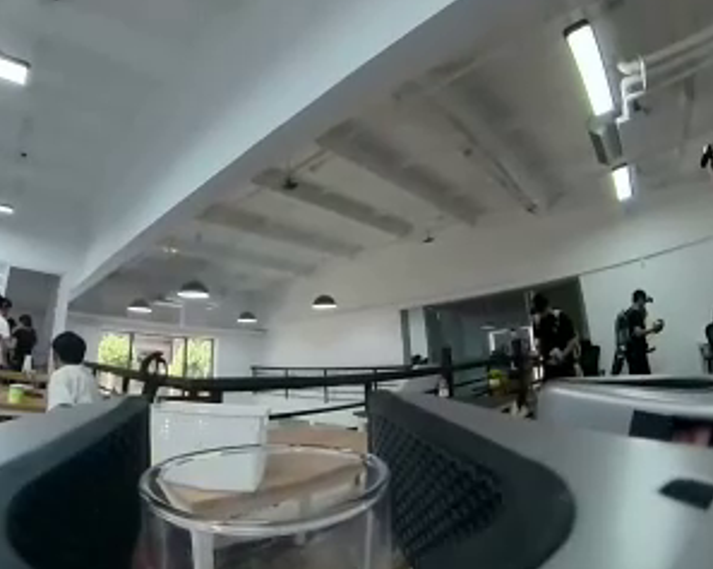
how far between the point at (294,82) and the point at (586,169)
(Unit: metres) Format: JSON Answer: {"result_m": 5.56}
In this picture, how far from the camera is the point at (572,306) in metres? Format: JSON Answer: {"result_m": 6.51}
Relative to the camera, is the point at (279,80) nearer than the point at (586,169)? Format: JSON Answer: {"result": true}
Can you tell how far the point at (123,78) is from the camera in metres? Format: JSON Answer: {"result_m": 2.69}
